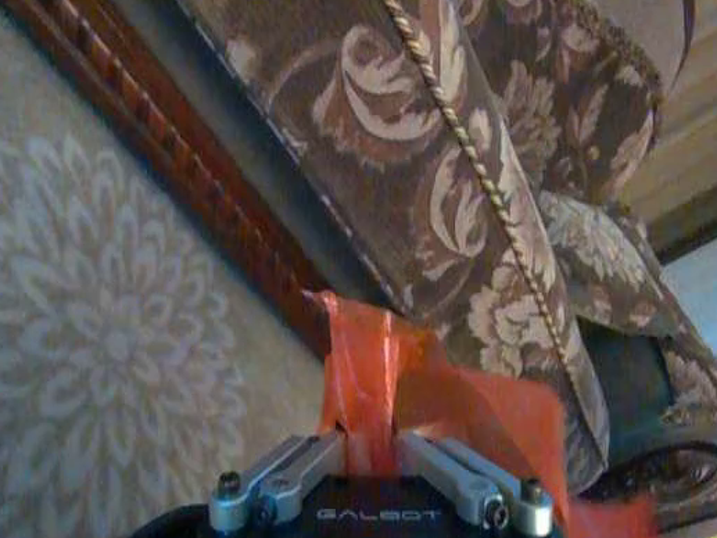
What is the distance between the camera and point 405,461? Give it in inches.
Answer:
6.9 in.
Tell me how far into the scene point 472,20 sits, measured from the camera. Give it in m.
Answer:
1.077 m.
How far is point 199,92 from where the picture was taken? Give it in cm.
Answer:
55.5 cm.
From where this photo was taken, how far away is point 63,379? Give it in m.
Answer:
0.478 m.
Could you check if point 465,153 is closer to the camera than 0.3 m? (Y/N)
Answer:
N.
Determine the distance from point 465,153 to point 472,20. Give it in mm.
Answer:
650 mm.
